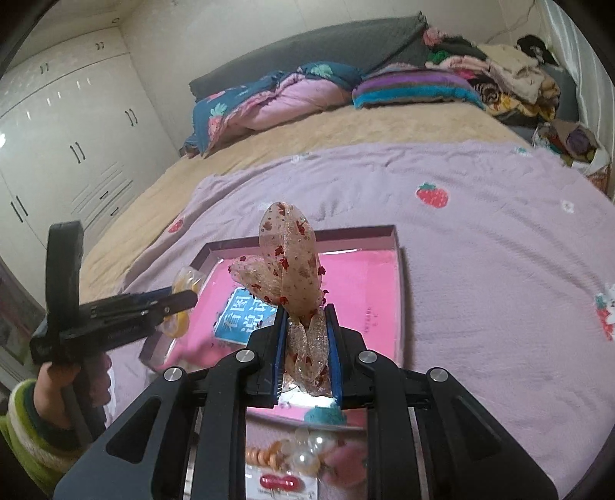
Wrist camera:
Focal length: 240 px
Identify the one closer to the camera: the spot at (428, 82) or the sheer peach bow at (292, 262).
sheer peach bow at (292, 262)
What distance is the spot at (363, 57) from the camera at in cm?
130.9
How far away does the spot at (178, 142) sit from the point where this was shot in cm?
234.6
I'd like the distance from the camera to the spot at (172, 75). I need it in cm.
169.1
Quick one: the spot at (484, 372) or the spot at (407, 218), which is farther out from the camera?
spot at (407, 218)
